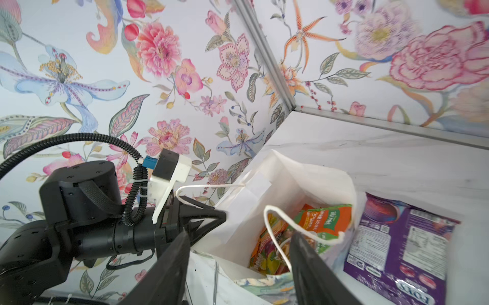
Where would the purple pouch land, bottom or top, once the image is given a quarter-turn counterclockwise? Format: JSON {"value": "top"}
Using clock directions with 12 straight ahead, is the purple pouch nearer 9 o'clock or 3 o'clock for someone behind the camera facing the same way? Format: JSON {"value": "3 o'clock"}
